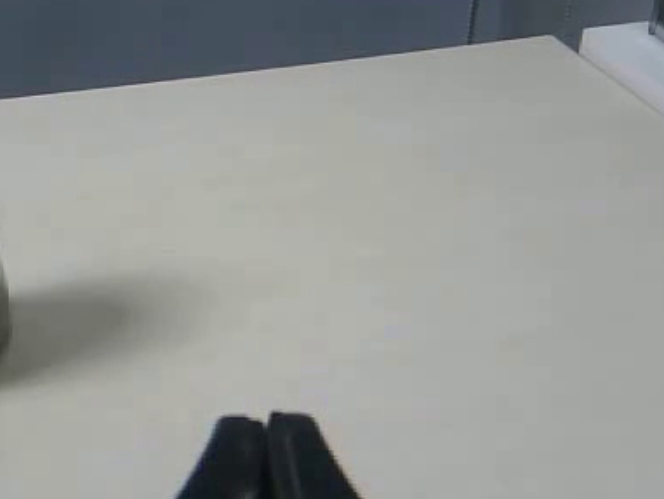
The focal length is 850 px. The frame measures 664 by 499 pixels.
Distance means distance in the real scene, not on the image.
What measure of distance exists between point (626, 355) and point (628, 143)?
213 millimetres

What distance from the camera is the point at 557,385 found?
1.271 ft

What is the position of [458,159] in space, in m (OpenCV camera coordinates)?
(0.080, -0.058, 0.557)

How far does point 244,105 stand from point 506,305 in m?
0.28

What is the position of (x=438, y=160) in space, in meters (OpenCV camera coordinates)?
(0.068, -0.057, 0.555)

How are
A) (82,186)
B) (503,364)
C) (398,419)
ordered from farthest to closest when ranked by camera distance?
(82,186)
(503,364)
(398,419)

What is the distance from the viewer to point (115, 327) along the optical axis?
1.374 feet

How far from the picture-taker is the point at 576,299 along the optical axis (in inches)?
17.21

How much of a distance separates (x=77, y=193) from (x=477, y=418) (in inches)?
11.37

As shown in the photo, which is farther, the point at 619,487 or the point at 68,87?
the point at 68,87

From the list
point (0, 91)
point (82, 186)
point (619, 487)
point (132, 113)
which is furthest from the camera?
point (0, 91)

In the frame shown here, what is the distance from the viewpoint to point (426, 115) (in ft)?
2.00

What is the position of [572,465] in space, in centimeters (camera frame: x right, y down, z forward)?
(9.5, 8.6, 35.0)

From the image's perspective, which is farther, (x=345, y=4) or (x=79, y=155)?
(x=345, y=4)

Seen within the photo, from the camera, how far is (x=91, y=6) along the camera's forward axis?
32.70 inches

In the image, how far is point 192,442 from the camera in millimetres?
358

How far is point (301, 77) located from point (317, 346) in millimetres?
319

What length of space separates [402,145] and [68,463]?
1.036ft

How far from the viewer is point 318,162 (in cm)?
55.6

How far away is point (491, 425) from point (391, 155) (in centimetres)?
23.8

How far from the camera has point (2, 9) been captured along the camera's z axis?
31.63 inches

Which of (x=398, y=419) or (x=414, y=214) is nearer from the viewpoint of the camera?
(x=398, y=419)

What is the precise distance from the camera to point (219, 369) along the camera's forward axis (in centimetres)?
39.5
